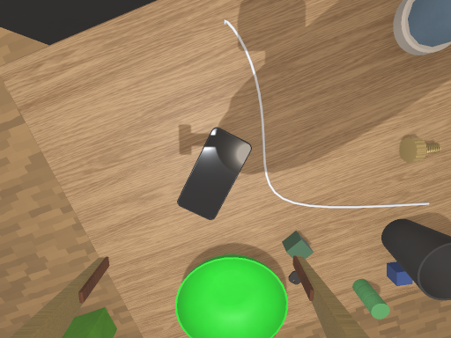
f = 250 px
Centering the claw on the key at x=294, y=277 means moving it 0.145 m to the right and 0.209 m down.
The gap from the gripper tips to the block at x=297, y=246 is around 0.295 m.
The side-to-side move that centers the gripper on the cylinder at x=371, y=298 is 0.258 m to the right.
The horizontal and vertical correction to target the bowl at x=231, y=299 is 0.031 m to the right and 0.254 m down.
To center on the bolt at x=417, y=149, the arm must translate right.
